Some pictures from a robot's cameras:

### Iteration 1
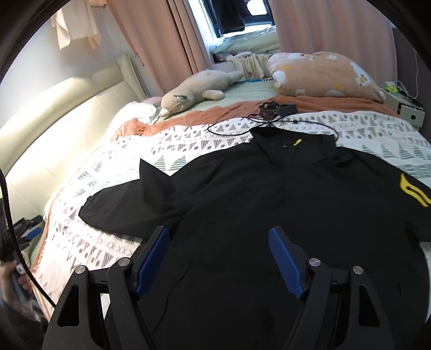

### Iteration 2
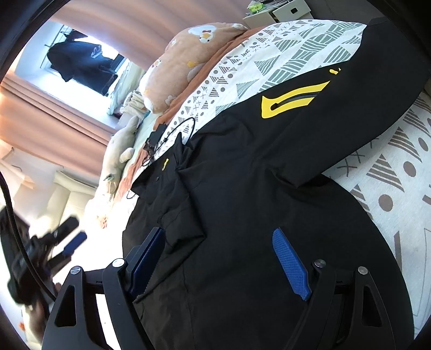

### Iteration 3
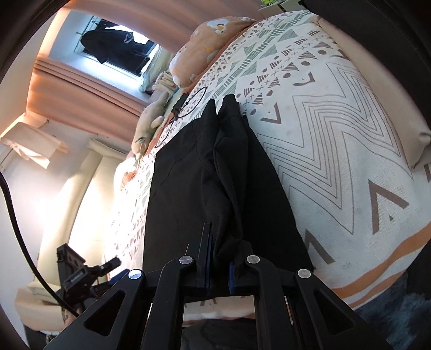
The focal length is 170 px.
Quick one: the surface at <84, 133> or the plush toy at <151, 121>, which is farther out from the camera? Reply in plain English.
Looking at the plush toy at <151, 121> and the surface at <84, 133>, the one further back is the surface at <84, 133>.

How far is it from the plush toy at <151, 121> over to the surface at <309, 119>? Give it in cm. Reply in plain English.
Measured in 3D, the distance from the plush toy at <151, 121> to the surface at <309, 119> is 139.7 centimetres.

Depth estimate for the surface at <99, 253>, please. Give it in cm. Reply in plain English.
Measured from the camera, the surface at <99, 253> is 96.5 centimetres away.

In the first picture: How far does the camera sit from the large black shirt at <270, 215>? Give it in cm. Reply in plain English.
The camera sees the large black shirt at <270, 215> at a depth of 27.7 centimetres.

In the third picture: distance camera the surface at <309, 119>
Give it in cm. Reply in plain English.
The surface at <309, 119> sits 16.6 centimetres from the camera.

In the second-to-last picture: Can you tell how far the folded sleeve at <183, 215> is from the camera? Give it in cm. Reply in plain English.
In camera coordinates, the folded sleeve at <183, 215> has a depth of 28.8 centimetres.

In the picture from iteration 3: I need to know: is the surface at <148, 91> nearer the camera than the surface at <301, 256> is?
no

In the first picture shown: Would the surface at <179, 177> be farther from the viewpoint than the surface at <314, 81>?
no

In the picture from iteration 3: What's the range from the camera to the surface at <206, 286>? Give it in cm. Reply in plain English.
Seen from the camera, the surface at <206, 286> lies at a depth of 6.4 centimetres.

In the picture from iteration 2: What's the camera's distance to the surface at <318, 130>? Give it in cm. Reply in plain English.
The range from the camera to the surface at <318, 130> is 14.8 centimetres.

